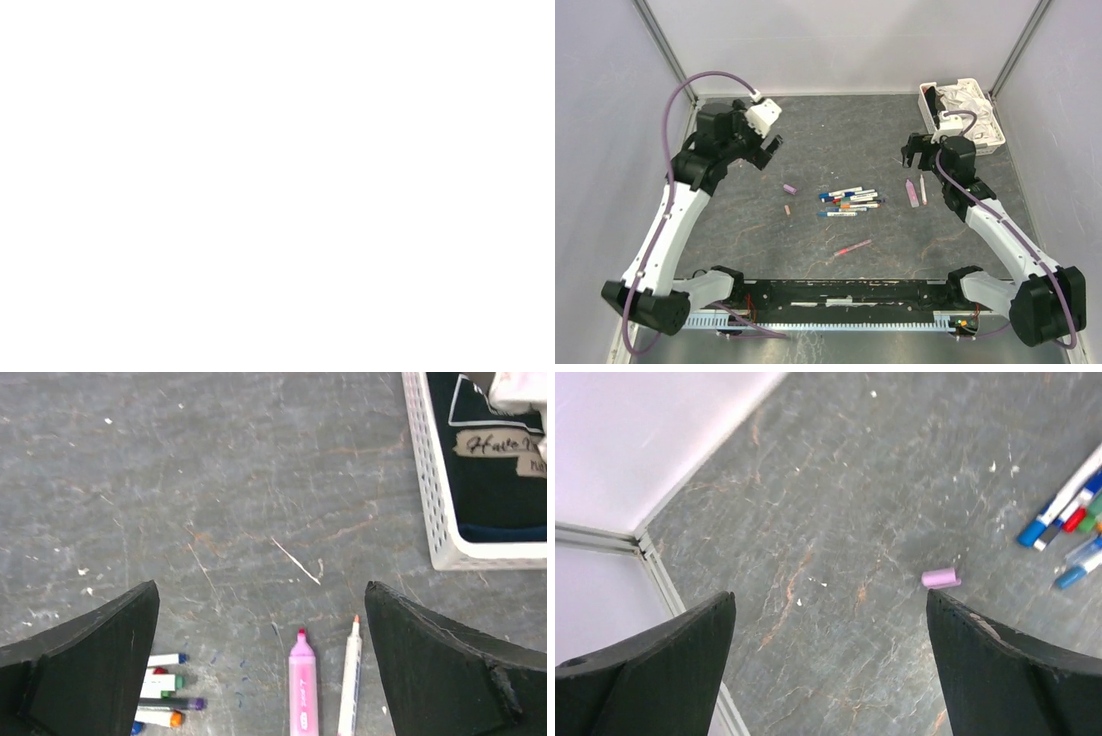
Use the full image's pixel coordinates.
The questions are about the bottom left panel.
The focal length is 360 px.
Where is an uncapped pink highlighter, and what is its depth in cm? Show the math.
Pixel: (302, 688)
Edge pixels: (289, 687), (316, 686)
Apparent size = sqrt((316 - 289)^2 + (687 - 686)^2) = 27 px
Real size ≈ 2.3 cm
Distance = focal length * real size / apparent size = 360 * 2.3 / 27 = 30.7 cm
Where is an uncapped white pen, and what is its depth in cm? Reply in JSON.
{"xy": [349, 680], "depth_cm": 30.5}
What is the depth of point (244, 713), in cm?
31.4
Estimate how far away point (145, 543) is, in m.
0.39
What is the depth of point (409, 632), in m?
0.10
